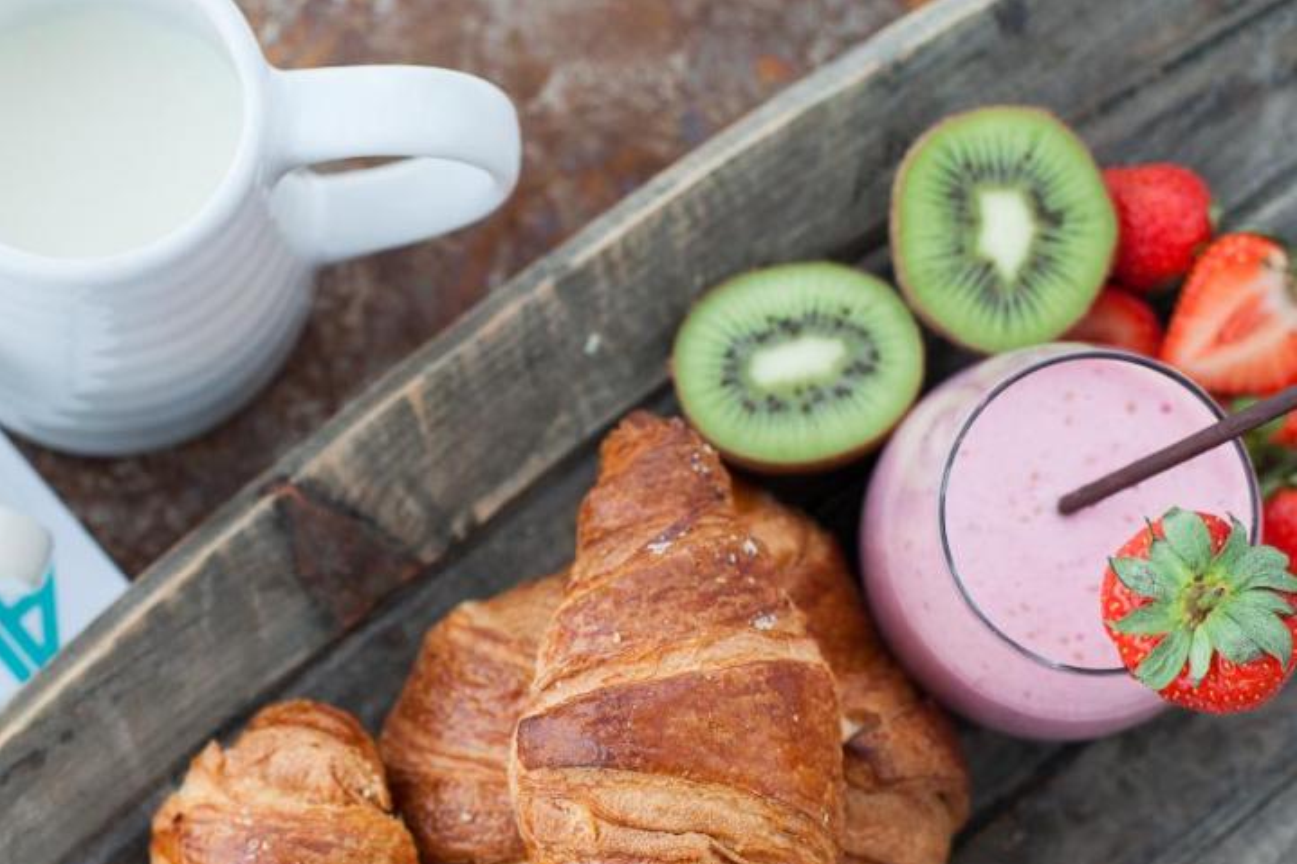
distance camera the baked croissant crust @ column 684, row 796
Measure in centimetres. Somewhere near 46.9 cm.
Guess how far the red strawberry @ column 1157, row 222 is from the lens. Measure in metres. The depth is 0.544 m.
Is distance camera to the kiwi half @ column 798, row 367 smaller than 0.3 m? no
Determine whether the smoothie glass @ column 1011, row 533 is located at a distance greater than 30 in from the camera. no
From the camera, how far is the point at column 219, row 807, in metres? Depth: 0.498 m.
